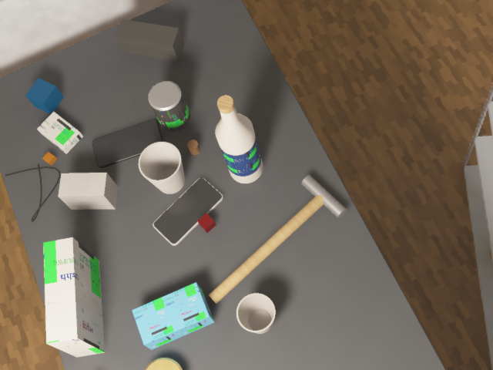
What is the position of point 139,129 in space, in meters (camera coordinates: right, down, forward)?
(-0.247, -0.129, 1.646)

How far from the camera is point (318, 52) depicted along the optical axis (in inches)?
97.03

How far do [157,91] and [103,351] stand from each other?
56.5 centimetres

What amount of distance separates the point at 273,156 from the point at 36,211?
1.801ft

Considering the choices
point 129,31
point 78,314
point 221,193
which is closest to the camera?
point 78,314

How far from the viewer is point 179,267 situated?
4.971 ft

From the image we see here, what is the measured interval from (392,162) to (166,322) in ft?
3.682

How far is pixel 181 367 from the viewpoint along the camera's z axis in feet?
4.616

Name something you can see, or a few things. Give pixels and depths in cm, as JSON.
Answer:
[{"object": "cylinder", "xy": [193, 147], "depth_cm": 158.5}, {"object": "bottle", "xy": [238, 142], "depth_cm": 139.1}]

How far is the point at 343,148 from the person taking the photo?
2317 millimetres

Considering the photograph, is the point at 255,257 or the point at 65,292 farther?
the point at 255,257

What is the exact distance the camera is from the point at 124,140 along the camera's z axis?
164.0cm

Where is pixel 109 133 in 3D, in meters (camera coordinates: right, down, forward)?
(-0.318, -0.119, 1.652)

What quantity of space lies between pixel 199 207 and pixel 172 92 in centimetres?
25.9

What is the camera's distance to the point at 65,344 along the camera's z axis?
1.352 m

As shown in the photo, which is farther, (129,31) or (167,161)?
(129,31)

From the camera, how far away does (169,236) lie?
1.537 metres

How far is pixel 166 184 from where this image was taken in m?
1.508
